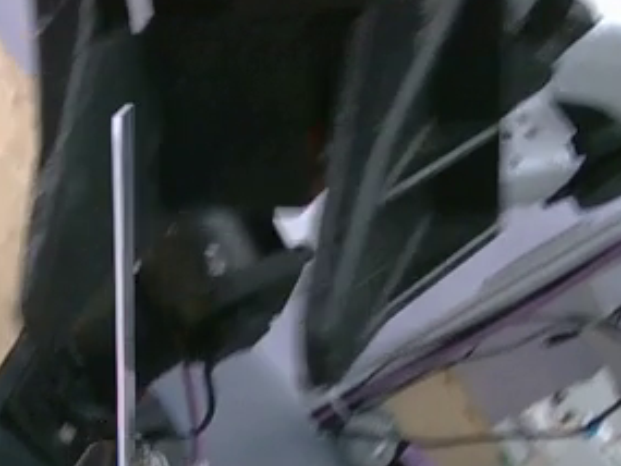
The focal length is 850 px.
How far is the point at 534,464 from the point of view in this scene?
1.503 metres

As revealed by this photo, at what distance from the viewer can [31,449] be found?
1.380 ft

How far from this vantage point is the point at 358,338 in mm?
153

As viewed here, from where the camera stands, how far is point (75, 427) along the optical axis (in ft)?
1.487

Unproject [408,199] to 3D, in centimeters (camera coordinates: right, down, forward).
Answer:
(1.9, -0.6, 17.9)

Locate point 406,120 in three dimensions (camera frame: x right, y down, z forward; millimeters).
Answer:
(17, -20, 165)

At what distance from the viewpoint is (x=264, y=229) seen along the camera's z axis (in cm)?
46.9

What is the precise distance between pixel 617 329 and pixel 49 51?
0.760 metres

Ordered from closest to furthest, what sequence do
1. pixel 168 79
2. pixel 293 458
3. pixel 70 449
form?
pixel 168 79 → pixel 70 449 → pixel 293 458

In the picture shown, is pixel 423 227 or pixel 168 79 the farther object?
pixel 168 79

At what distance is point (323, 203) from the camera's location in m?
0.153

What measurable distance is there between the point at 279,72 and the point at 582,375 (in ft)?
2.493

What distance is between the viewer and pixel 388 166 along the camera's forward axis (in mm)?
163

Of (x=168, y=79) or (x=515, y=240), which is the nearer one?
(x=168, y=79)

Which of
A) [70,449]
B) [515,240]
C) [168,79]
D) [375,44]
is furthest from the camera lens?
[515,240]

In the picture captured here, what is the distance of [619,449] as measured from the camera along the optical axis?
4.692 ft

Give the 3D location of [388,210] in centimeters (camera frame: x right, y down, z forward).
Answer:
(1.4, -0.4, 16.7)

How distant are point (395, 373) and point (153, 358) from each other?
0.396 metres

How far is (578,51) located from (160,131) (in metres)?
0.259

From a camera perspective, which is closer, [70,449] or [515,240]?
[70,449]

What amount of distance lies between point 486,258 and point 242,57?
2.058 ft

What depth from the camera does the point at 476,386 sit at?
0.934m
